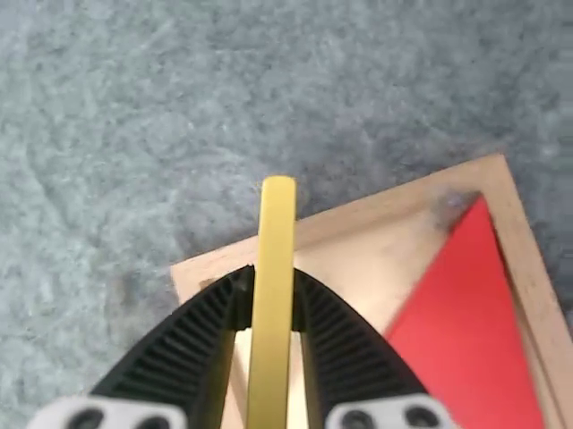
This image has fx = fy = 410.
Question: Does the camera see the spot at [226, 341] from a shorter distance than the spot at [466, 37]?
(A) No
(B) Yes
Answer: B

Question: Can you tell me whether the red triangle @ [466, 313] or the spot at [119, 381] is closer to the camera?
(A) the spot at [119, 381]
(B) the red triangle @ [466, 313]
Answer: A

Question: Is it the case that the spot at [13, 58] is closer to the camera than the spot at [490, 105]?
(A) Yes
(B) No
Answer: B

